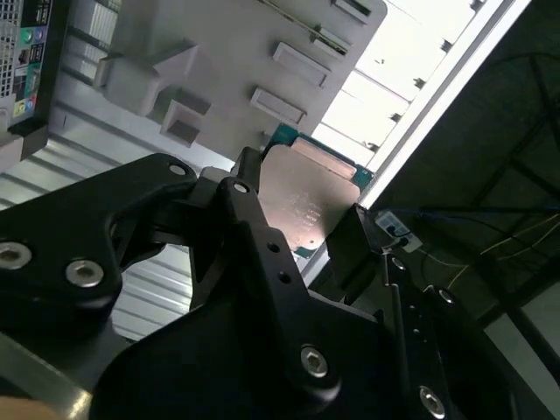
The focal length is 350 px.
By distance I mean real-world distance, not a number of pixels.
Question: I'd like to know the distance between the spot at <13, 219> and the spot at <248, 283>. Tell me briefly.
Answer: Approximately 1.8 inches.

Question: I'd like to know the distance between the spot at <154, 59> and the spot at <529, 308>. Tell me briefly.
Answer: Approximately 57.2 inches.

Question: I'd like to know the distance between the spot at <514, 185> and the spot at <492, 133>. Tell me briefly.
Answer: Approximately 9.8 inches.

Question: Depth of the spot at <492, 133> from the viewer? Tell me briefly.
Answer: 47.1 inches, roughly.

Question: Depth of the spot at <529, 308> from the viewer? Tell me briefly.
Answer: Looks like 47.8 inches.

